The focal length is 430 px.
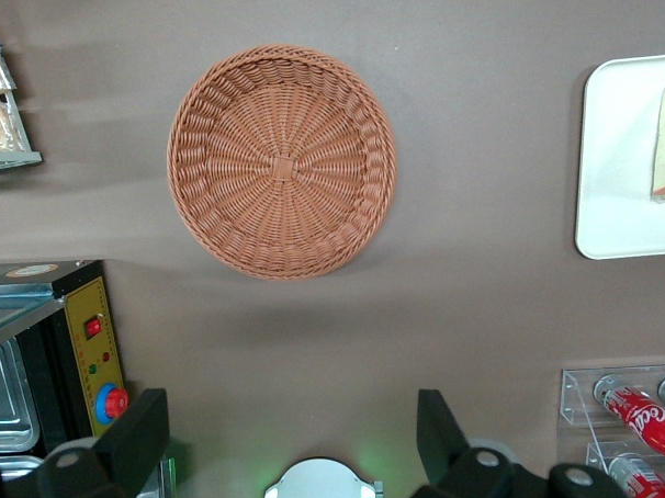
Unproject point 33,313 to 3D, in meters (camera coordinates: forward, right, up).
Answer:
(0.475, -0.340, -0.073)

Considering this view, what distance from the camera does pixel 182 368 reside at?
0.665m

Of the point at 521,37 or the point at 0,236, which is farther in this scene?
the point at 0,236

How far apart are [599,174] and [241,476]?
72.6cm

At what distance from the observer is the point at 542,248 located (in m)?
0.615

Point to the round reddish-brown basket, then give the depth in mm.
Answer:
(282, 160), 581 mm

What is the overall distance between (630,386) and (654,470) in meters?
0.159

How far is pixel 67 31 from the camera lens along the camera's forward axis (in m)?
0.557

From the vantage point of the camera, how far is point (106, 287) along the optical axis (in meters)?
0.636

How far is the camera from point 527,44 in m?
0.554

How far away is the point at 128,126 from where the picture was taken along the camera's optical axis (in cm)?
58.3

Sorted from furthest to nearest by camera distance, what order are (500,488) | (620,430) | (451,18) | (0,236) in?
(620,430)
(0,236)
(451,18)
(500,488)

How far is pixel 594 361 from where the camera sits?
654 millimetres

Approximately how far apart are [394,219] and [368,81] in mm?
188

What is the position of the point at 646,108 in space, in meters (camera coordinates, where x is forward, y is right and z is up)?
(0.568, 0.414, 0.186)

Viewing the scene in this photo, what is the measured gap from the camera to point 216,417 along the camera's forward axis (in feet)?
2.246

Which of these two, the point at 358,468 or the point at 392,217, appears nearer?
the point at 392,217

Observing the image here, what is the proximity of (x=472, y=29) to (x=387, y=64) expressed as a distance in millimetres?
114
